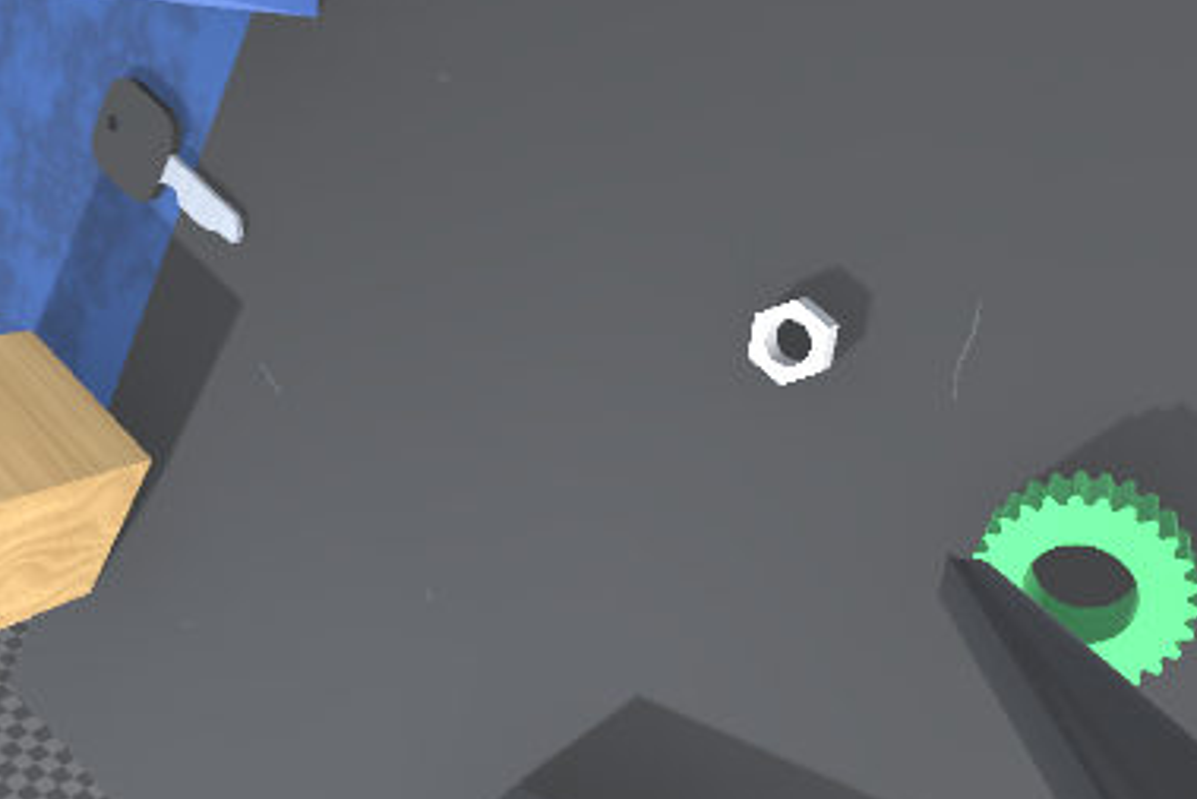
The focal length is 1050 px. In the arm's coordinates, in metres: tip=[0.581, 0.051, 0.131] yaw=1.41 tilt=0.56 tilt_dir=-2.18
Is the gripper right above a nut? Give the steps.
Nut: pixel (769, 339)
Where the gripper would land: (745, 399)
Gap right in the picture ≈ 0.005 m
Gap up in the picture ≈ 0.012 m
Picture right, in the arm's axes = (cos(yaw), sin(yaw)) = (cos(1.41), sin(1.41)) = (0.160, 0.987)
Picture up, in the arm's axes = (-sin(yaw), cos(yaw)) = (-0.987, 0.160)
Move = gap right · picture right + gap up · picture up = 0.005 · (0.160, 0.987) + 0.012 · (-0.987, 0.160) = (-0.011, 0.007) m
Goal = tip + move = (0.581, 0.051) + (-0.011, 0.007) = (0.570, 0.058) m
Length of the move = √((-0.011)² + 0.007²) = 0.013 m
Lined up (within 0.02 m)? 0.013 < 0.02, so yes
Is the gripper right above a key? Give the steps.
Key: pixel (150, 156)
Where the gripper would land: (745, 399)
Gap right in the picture ≈ -0.149 m
Gap up in the picture ≈ 0.044 m
Picture right, in the arm's axes = (cos(yaw), sin(yaw)) = (cos(1.41), sin(1.41)) = (0.160, 0.987)
Picture up, in the arm's axes = (-sin(yaw), cos(yaw)) = (-0.987, 0.160)
Move = gap right · picture right + gap up · picture up = -0.149 · (0.160, 0.987) + 0.044 · (-0.987, 0.160) = (-0.067, -0.140) m
Goal = tip + move = (0.581, 0.051) + (-0.067, -0.140) = (0.514, -0.089) m
Length of the move = √((-0.067)² + (-0.140)²) = 0.155 m
Lined up (within 0.02 m)? 0.155 ≥ 0.02, so no
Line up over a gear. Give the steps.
Gear: pixel (1122, 535)
Where the gripper would land: (745, 399)
Gap right in the picture ≈ 0.062 m
Gap up in the picture ≈ -0.010 m
Picture right, in the arm's axes = (cos(yaw), sin(yaw)) = (cos(1.41), sin(1.41)) = (0.160, 0.987)
Picture up, in the arm's axes = (-sin(yaw), cos(yaw)) = (-0.987, 0.160)
Move = gap right · picture right + gap up · picture up = 0.062 · (0.160, 0.987) + (-0.010) · (-0.987, 0.160) = (0.020, 0.060) m
Goal = tip + move = (0.581, 0.051) + (0.020, 0.060) = (0.601, 0.111) m
Length of the move = √(0.020² + 0.060²) = 0.063 m
Lined up already (within 0.02 m)? 0.063 ≥ 0.02, so no
